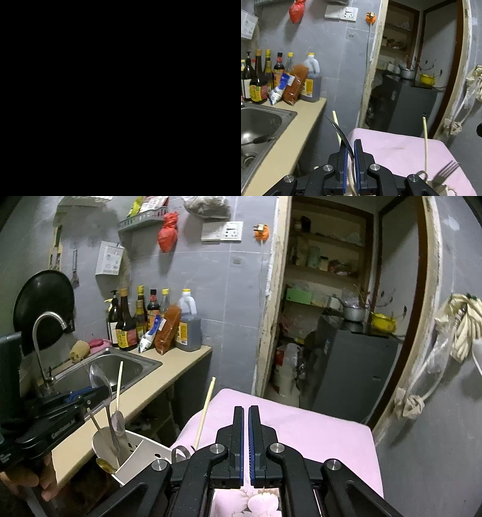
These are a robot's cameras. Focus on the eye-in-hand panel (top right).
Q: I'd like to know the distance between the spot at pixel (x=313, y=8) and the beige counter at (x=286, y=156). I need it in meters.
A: 0.719 m
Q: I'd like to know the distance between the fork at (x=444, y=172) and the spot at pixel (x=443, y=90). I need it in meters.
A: 1.238 m
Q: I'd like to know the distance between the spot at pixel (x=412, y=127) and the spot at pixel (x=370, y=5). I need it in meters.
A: 1.204 m
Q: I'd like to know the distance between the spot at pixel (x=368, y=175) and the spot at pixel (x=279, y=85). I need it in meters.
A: 0.645 m
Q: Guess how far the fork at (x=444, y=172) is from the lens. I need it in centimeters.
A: 14.2 cm
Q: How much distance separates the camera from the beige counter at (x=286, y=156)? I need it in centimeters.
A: 26.4 cm
